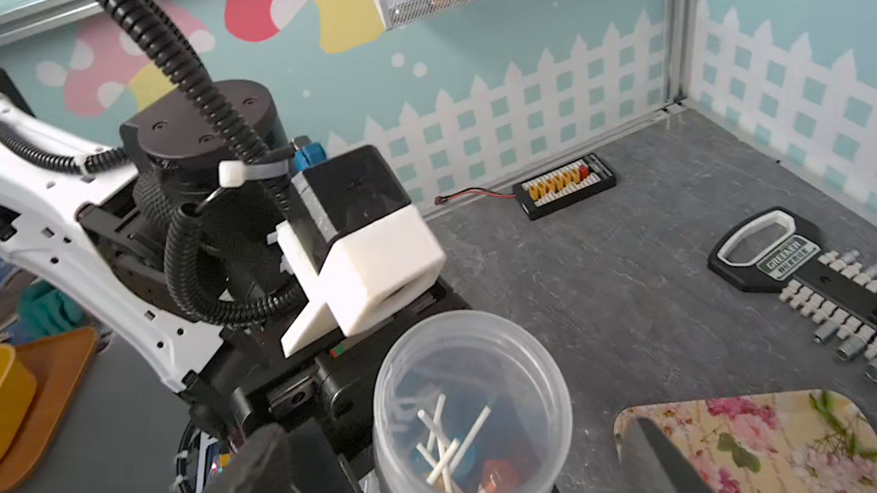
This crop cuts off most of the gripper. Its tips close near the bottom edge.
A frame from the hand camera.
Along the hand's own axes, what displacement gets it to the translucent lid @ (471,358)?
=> right: 6 millimetres, then down: 21 millimetres, then forward: 48 millimetres
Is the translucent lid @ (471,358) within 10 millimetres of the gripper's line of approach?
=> no
